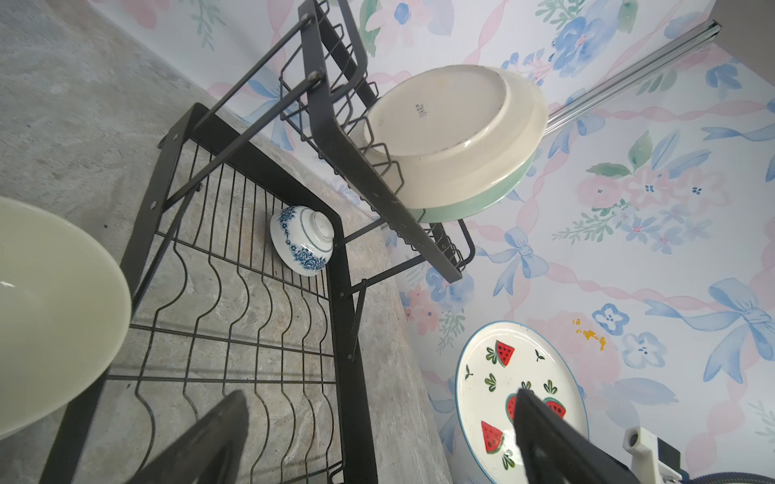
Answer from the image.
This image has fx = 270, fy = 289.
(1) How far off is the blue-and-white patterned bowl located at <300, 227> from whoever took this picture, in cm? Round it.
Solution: 40 cm
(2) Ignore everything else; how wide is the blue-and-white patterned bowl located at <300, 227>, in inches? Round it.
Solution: 4 in
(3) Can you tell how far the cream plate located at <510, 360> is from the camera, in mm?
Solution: 397 mm
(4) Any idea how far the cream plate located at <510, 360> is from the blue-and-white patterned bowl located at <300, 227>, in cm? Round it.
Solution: 36 cm
